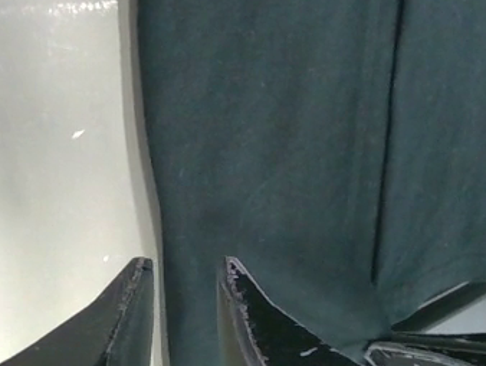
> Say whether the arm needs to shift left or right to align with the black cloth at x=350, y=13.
Right
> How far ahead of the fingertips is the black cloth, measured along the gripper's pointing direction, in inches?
5.0 inches
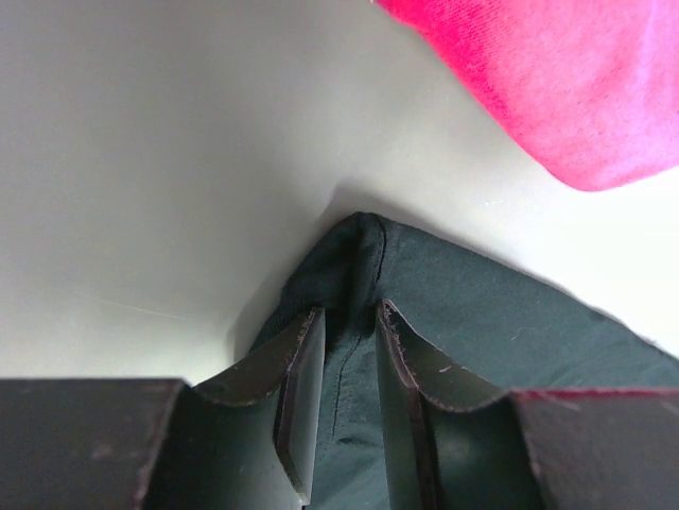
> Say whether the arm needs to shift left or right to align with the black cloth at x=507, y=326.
Right
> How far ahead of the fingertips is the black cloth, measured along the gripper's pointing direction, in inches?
1.2 inches
